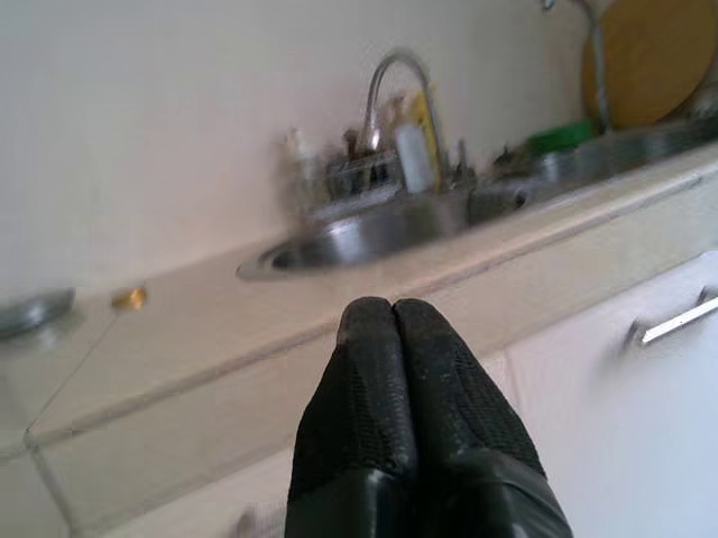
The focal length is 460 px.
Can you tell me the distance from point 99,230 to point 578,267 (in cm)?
76.5

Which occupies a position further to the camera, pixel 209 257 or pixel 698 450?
pixel 209 257

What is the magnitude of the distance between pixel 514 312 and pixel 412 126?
0.58m

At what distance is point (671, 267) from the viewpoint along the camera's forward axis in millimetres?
433

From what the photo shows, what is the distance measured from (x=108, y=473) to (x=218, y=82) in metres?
0.71

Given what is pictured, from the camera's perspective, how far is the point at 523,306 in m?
0.38

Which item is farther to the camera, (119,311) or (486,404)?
(119,311)

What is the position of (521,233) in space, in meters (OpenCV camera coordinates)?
(0.138, -0.031, 0.395)

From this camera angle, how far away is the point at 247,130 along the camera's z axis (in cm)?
83.8

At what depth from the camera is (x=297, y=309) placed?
363 mm

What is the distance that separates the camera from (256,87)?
2.736 feet

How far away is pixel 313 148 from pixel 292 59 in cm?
16.4

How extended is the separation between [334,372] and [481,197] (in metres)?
0.71

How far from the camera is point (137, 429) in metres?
0.29

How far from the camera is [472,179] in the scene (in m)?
0.92

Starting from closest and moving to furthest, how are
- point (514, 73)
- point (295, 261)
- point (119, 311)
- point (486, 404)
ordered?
point (486, 404), point (119, 311), point (295, 261), point (514, 73)

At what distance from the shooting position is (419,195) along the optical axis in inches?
34.39

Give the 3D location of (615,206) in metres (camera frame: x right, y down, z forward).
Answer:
(0.223, -0.055, 0.400)

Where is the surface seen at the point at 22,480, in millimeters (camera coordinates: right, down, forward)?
(-202, 126, 274)

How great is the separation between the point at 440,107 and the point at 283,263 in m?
0.50

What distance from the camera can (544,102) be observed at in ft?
3.37

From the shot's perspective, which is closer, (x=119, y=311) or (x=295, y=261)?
(x=119, y=311)

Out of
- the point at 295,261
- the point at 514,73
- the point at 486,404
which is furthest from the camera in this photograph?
the point at 514,73
